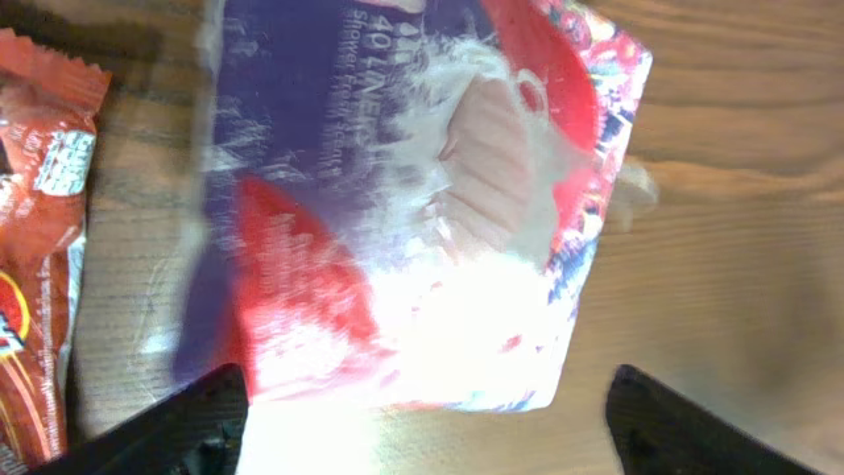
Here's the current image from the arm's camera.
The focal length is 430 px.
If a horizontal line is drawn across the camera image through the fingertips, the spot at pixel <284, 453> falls below it.
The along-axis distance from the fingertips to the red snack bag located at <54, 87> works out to 3.9 cm.
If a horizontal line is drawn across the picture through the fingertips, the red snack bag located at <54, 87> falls above it.
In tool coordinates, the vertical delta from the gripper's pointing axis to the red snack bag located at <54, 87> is 6.0 cm up.
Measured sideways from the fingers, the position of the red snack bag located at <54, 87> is 9.1 cm to the left.
